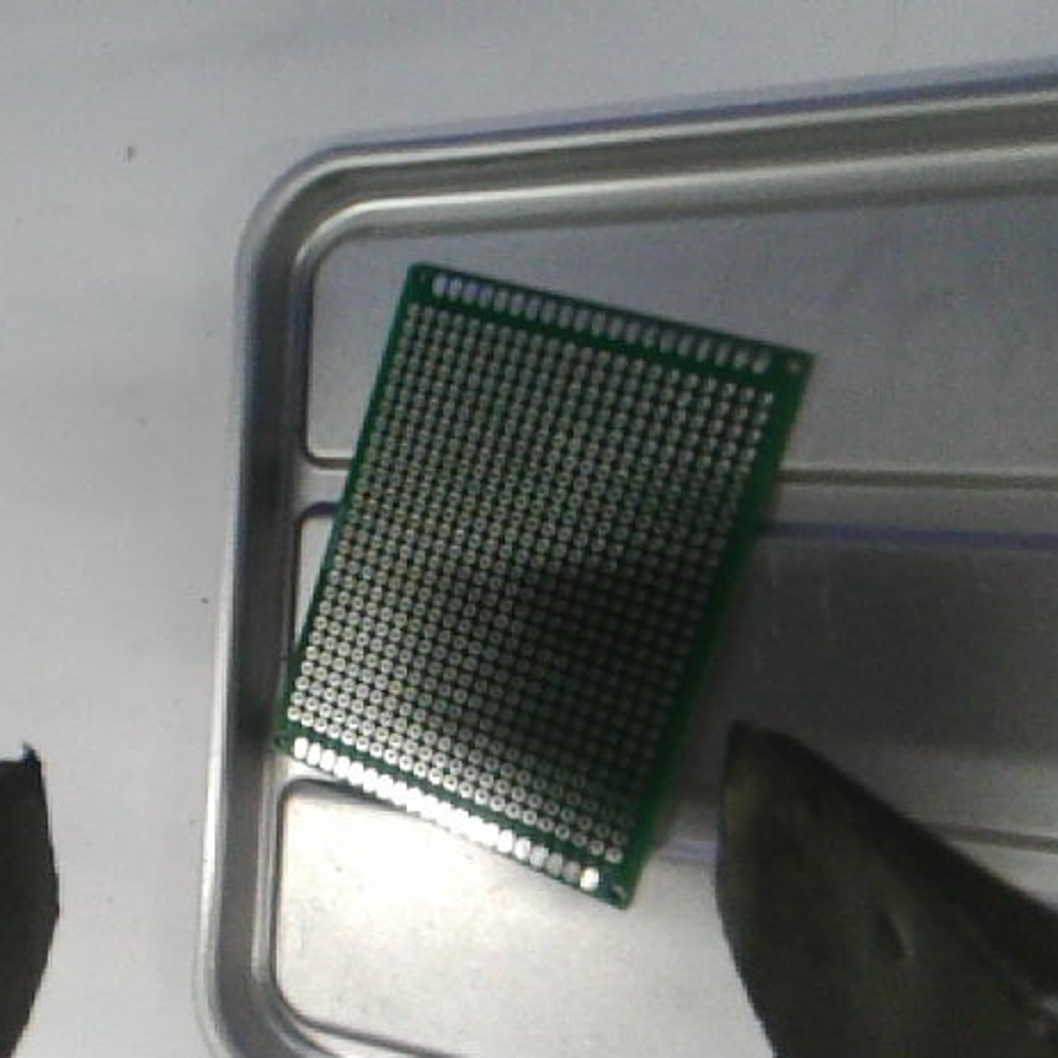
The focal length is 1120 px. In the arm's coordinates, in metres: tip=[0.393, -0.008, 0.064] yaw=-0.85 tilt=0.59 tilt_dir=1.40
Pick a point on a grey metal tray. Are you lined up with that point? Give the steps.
Grey metal tray: at (910, 241)
Spot straight below the gripper: (531, 768)
Error right in the image: about 0.054 m
Error up in the image: about 0.070 m
Image right, in the arm's axes = (cos(yaw), sin(yaw)) = (cos(-0.85), sin(-0.85)) = (0.660, -0.751)
Image up, in the arm's axes = (-sin(yaw), cos(yaw)) = (0.751, 0.660)
Move = error right * image right + error up * image up = 0.054 * (0.660, -0.751) + 0.070 * (0.751, 0.660) = (0.088, 0.006) m
Target = tip + move = (0.393, -0.008) + (0.088, 0.006) = (0.481, -0.002) m
Length of the move = sqrt(0.088^2 + 0.006^2) = 0.088 m
Lined up (within 0.02 m)? 0.088 >= 0.02, so no
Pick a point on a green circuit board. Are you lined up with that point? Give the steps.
Green circuit board: at (565, 467)
Spot straight below the gripper: (531, 768)
Error right in the image: about 0.006 m
Error up in the image: about 0.044 m
Image right, in the arm's axes = (cos(yaw), sin(yaw)) = (cos(-0.85), sin(-0.85)) = (0.660, -0.751)
Image up, in the arm's axes = (-sin(yaw), cos(yaw)) = (0.751, 0.660)
Move = error right * image right + error up * image up = 0.006 * (0.660, -0.751) + 0.044 * (0.751, 0.660) = (0.037, 0.025) m
Target = tip + move = (0.393, -0.008) + (0.037, 0.025) = (0.430, 0.017) m
Length of the move = sqrt(0.037^2 + 0.025^2) = 0.045 m
Lined up (within 0.02 m)? 0.045 >= 0.02, so no
